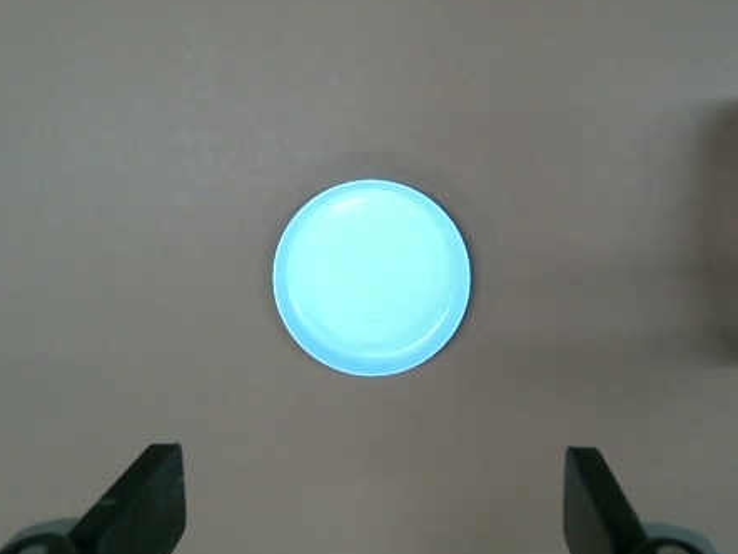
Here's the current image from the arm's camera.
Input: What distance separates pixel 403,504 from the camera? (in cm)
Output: That's 65.2 cm.
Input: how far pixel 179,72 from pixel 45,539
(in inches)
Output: ~22.4 in
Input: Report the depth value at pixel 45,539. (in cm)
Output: About 11.5 cm from the camera.
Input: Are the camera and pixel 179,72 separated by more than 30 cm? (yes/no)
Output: yes
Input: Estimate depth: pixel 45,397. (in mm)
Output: Approximately 670 mm.
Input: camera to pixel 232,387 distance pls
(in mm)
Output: Roughly 652 mm from the viewpoint.
